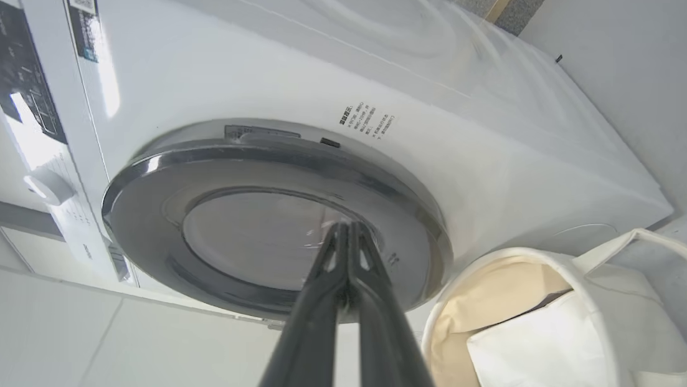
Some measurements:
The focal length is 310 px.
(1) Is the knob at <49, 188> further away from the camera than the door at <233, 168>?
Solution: yes
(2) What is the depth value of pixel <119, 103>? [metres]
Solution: 0.305m
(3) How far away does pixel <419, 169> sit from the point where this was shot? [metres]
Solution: 0.335m
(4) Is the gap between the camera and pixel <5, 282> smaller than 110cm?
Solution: no
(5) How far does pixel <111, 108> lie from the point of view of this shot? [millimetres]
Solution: 312mm
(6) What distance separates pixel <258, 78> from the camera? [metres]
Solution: 0.268m
